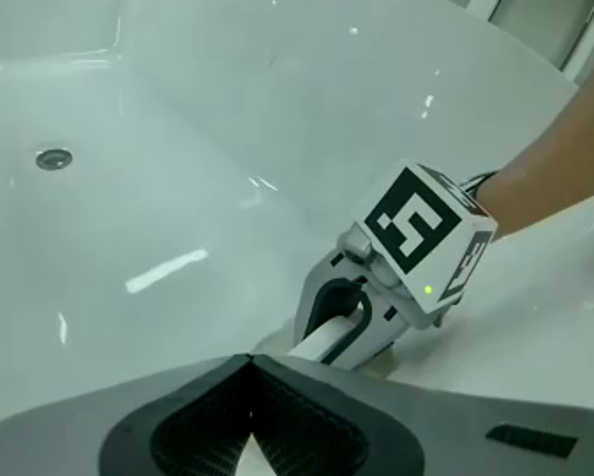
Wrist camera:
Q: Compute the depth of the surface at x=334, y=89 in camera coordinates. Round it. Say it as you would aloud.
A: Eighteen inches
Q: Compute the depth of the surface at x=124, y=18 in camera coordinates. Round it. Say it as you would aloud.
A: Twenty-five inches
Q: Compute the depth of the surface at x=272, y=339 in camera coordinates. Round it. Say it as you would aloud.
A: Thirteen inches
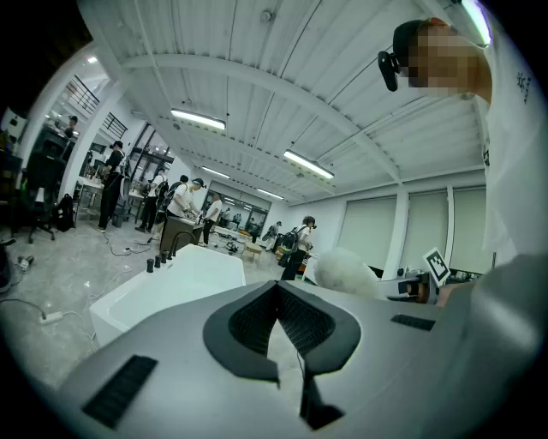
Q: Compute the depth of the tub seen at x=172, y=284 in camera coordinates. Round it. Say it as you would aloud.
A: Thirty-six inches
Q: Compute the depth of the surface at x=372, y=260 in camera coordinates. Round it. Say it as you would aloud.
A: Ninety-five inches
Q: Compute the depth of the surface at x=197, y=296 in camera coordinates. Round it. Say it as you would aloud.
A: Forty-seven inches
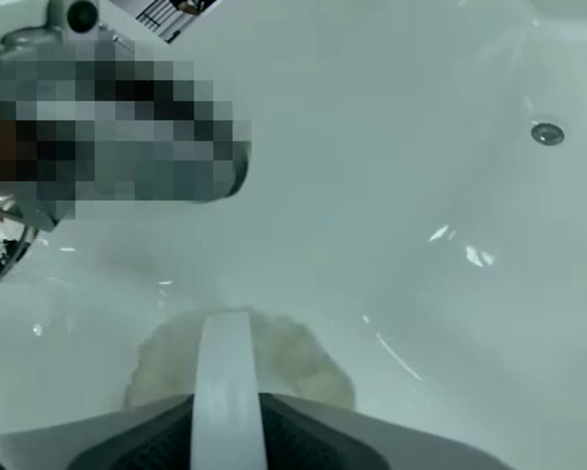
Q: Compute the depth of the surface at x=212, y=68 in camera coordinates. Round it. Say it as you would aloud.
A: Ten inches
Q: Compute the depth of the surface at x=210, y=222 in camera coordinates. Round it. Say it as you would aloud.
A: Twelve inches
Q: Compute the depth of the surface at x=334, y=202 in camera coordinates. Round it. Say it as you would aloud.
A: Fourteen inches
